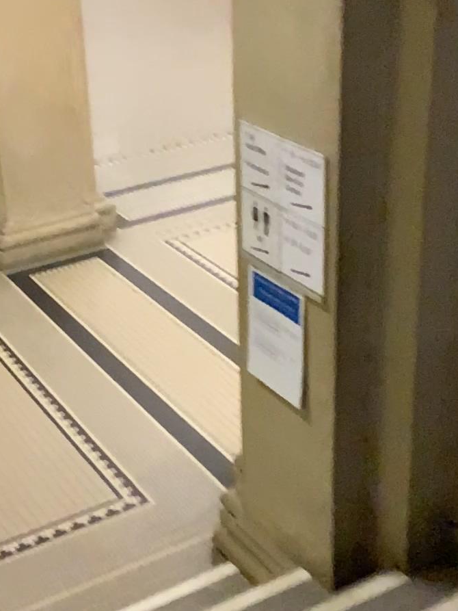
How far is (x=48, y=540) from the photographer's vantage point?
4388 millimetres

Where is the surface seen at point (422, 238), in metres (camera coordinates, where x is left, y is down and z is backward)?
(-0.52, -0.18, -2.97)

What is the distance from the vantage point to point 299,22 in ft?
9.60

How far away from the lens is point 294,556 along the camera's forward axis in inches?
148

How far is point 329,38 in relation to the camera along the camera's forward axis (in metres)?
2.83

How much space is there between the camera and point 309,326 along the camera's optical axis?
3.25m

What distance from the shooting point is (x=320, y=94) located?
2931 mm

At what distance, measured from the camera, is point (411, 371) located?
318cm

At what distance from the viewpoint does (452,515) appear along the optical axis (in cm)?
344

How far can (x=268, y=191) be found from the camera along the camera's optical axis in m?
3.25
